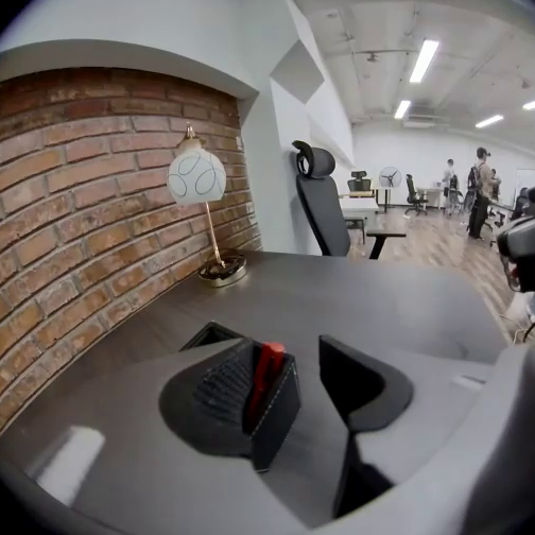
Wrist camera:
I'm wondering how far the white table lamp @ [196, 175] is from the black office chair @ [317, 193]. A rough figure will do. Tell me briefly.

Somewhere around 49 cm.

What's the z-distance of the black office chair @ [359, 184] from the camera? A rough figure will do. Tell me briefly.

321 cm or so.

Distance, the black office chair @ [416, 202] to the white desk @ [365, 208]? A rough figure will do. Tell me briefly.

Around 419 cm, point to point.

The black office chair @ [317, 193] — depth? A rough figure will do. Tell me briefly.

It's roughly 62 cm from the lens.

